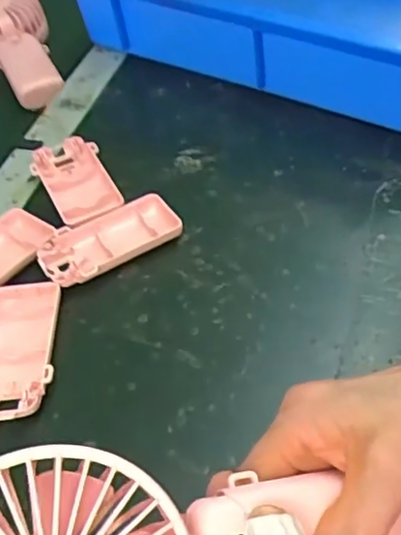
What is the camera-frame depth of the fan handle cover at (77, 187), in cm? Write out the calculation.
Edge pixels: (41, 146), (80, 223)
Physical size across the view ≈ 6.6 cm
Size in pixels = √((80 - 41)² + (223 - 146)²) = 86 px
Focal length ≈ 600 px
Depth = focal length · physical size / size in pixels = 600 · 6.6 / 86 = 46.0 cm
